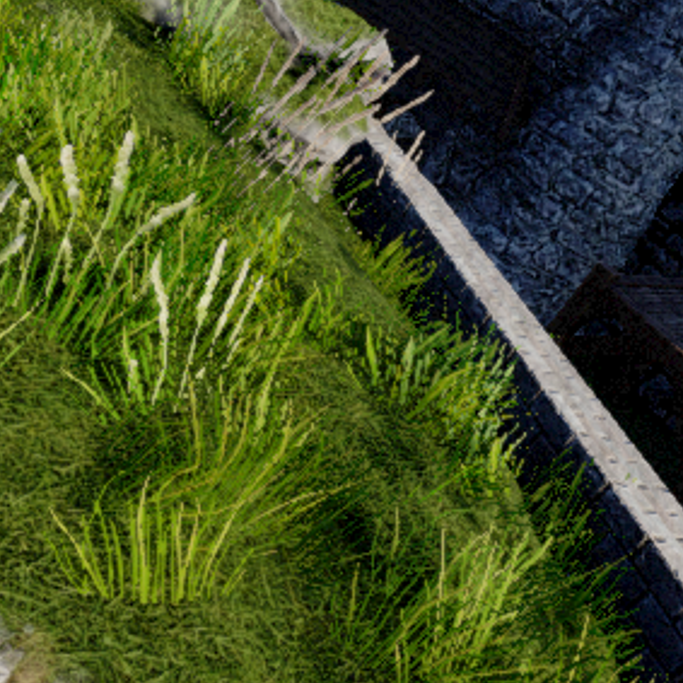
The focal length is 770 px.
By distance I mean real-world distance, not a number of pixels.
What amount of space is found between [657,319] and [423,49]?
817 centimetres

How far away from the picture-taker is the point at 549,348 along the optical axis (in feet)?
18.4

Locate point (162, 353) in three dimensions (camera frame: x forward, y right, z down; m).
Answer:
(3.10, -0.73, 0.04)

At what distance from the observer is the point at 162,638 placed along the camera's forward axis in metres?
2.42

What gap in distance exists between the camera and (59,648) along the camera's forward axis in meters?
2.24

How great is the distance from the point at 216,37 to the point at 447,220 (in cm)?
247

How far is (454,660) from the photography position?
8.96 ft

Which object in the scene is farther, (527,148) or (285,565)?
(527,148)

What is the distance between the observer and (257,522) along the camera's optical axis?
2.99m

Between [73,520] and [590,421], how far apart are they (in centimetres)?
348

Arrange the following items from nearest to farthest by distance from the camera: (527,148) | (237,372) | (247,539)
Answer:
(247,539) < (237,372) < (527,148)

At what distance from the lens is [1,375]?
2.88 meters

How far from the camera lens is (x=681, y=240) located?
16472 millimetres

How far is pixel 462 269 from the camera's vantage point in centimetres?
599

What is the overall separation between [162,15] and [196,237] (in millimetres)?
3671

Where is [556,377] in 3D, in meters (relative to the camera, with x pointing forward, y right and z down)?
(5.29, 1.42, 0.22)

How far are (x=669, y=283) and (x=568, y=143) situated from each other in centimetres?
344

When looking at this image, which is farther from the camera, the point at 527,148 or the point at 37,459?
the point at 527,148

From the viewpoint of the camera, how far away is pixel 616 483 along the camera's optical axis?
4.59 m

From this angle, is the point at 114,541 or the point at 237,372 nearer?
the point at 114,541

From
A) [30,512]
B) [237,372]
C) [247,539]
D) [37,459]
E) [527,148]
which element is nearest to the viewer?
[30,512]

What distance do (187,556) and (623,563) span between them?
2834 mm

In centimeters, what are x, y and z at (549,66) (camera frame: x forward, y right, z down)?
(1576, 421, -568)
